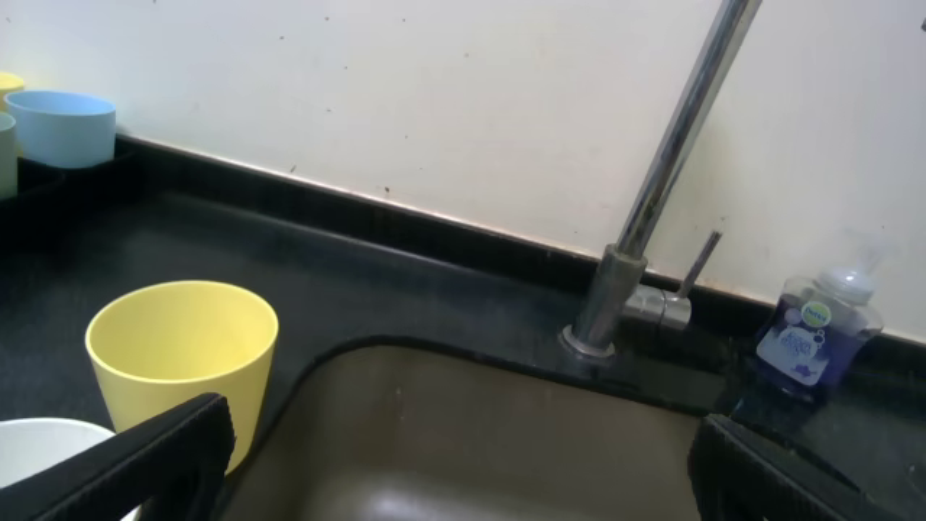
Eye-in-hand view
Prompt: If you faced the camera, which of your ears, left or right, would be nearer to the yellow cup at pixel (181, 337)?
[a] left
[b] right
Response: [b] right

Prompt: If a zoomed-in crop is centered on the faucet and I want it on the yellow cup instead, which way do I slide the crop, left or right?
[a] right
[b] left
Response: [b] left

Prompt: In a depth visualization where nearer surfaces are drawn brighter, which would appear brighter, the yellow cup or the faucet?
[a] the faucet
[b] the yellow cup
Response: [b] the yellow cup

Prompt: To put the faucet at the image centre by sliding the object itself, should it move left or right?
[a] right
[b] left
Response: [b] left

